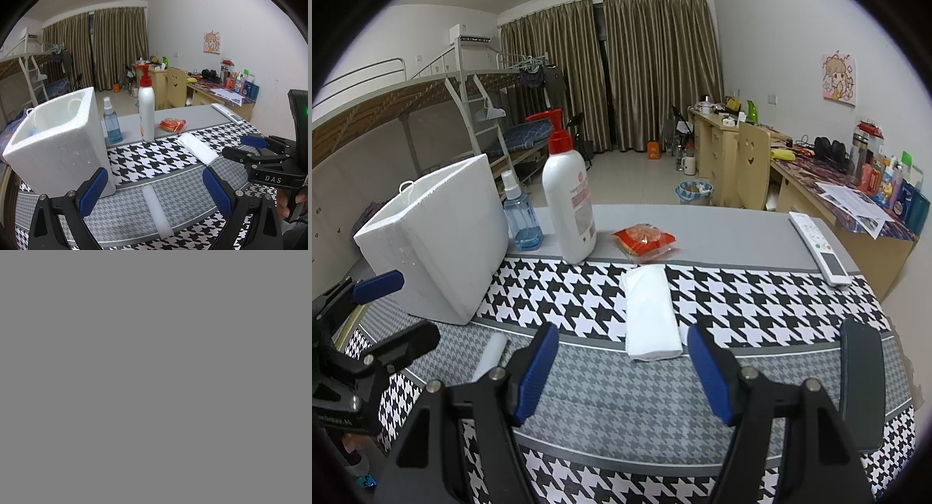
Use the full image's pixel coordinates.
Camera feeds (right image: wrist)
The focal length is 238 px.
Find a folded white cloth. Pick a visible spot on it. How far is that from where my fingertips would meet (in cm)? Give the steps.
Where the fingertips would meet: at (624, 328), depth ≈ 12.9 cm
Folded white cloth: at (652, 314), depth ≈ 22.6 cm
Forward = object depth - fingertip depth = 22.6 - 12.9 = 9.7 cm
Right of the fingertips ≈ 2.7 cm
Down from the fingertips ≈ 1.3 cm
Total distance = √(forward² + right² + down²) = √(9.7² + 2.7² + 1.3²) = 10.2 cm
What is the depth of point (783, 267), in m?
0.280
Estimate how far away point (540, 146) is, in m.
2.690
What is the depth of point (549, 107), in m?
2.706
